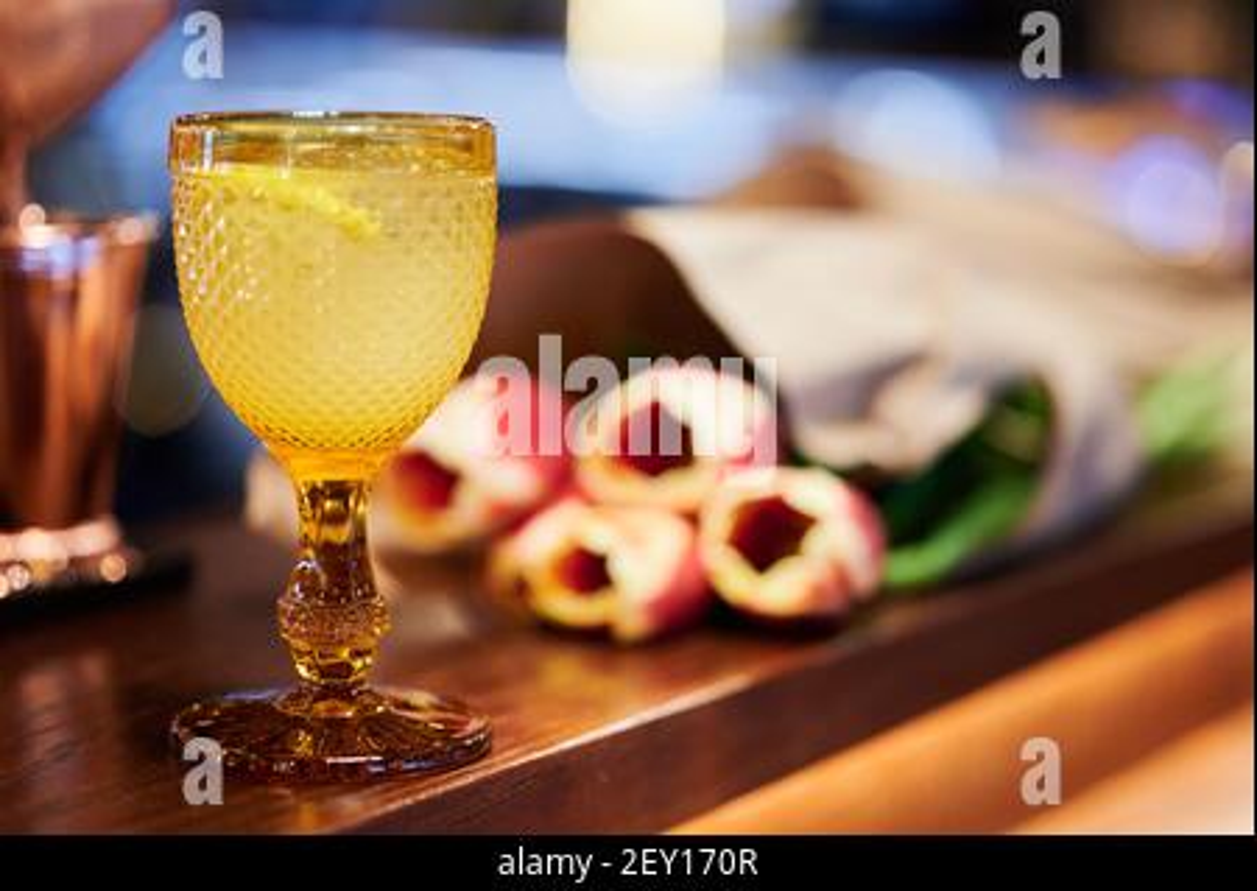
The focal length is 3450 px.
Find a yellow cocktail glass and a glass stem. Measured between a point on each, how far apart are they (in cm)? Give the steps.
Yellow cocktail glass: pixel (333, 386), depth ≈ 86.1 cm
Glass stem: pixel (333, 590), depth ≈ 88.3 cm
Gap across the image ≈ 5.2 cm
Depth gap = 88.3 - 86.1 = 2.2 cm
Straight-line distance = √(gap across the image² + depth gap²) = √(5.2² + 2.2²) = 5.6 cm
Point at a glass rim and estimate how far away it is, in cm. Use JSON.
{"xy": [333, 118], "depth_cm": 85.3}
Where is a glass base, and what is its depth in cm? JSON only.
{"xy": [336, 733], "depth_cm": 87.2}
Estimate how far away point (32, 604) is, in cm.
100.8
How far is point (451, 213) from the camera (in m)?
0.863
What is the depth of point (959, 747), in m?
1.041
